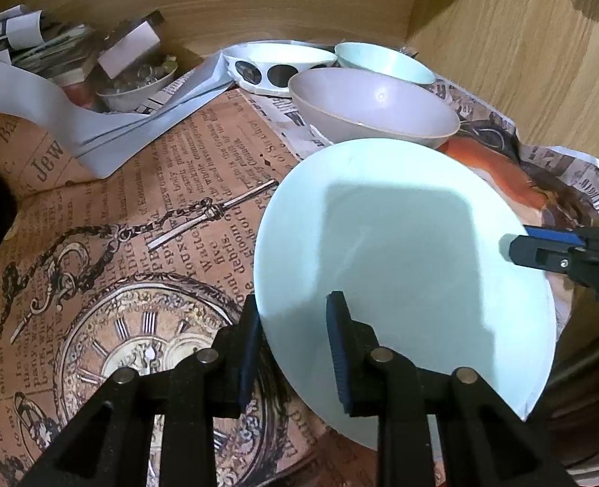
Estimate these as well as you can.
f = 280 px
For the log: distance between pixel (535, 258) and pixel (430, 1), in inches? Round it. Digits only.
18
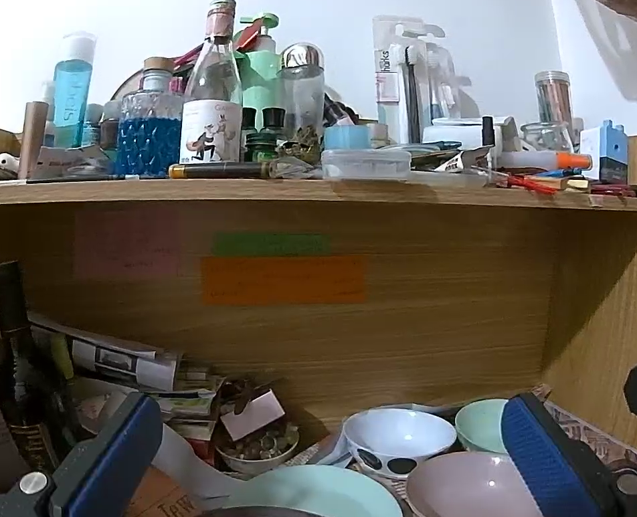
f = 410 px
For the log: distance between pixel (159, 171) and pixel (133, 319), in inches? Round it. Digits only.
10
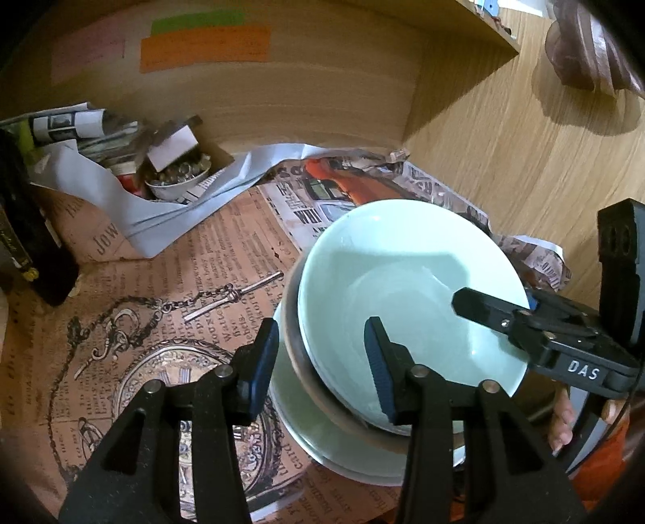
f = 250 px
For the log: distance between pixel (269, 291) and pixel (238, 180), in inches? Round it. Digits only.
8
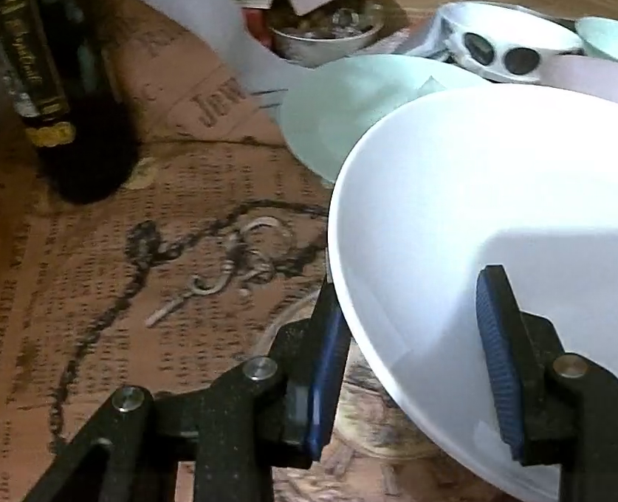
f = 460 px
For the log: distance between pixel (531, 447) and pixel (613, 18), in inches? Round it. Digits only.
23
